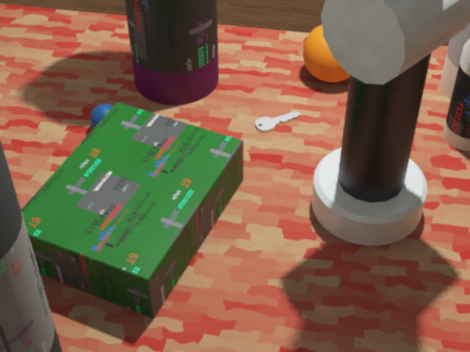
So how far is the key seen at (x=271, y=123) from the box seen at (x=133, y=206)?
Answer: 19.7 centimetres.
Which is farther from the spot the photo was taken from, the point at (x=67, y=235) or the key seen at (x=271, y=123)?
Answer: The key seen at (x=271, y=123).
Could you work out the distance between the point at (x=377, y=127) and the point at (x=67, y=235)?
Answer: 24.9 centimetres.
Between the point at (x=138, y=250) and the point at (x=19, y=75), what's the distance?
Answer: 32.4 centimetres.
